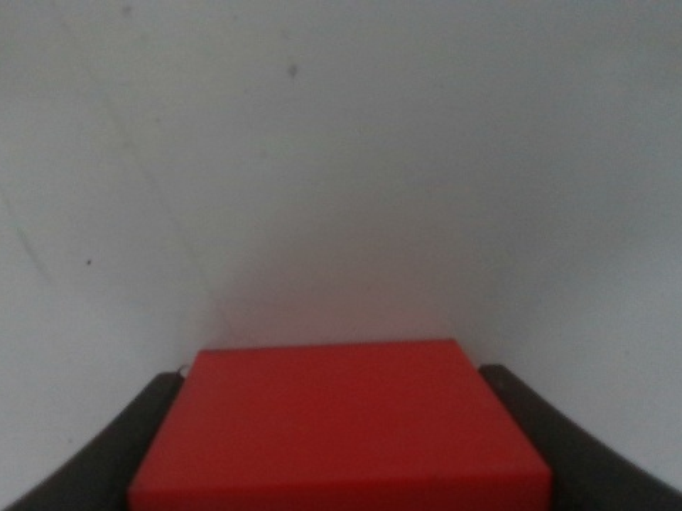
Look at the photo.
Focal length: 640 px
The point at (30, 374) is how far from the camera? 12.6 centimeters
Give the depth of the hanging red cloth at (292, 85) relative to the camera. not visible
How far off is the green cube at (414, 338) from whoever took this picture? green cube not visible
